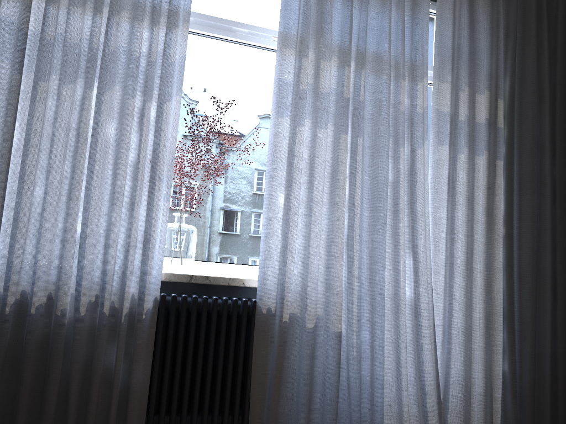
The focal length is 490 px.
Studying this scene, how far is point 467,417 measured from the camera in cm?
248

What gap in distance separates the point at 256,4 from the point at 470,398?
243cm

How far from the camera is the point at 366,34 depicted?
251cm

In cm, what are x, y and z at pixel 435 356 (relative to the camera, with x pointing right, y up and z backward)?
(76, -69, -245)

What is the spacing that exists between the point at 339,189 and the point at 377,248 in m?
0.34

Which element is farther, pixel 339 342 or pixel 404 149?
pixel 404 149

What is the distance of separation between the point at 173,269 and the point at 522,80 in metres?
2.24

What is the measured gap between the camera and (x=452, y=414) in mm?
2489

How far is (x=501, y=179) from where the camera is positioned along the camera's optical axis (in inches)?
105

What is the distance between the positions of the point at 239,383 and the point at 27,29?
5.78ft

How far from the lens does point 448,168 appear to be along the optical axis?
2.62m

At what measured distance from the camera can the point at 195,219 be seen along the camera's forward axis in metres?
2.58

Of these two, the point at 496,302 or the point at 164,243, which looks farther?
the point at 496,302

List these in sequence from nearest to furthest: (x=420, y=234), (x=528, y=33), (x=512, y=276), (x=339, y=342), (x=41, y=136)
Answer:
(x=41, y=136) < (x=339, y=342) < (x=420, y=234) < (x=512, y=276) < (x=528, y=33)

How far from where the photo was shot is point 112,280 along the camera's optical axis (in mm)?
2034

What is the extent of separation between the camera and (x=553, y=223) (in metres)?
2.73

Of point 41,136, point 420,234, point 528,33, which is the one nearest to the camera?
point 41,136

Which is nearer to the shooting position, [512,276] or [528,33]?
[512,276]

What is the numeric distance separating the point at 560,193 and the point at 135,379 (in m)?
2.45

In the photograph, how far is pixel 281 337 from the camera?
2208mm

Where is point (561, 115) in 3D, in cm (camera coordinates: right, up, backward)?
(162, 61, -285)

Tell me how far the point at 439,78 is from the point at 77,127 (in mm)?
1861

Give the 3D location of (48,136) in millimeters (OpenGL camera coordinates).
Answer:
(-984, 349, -2055)
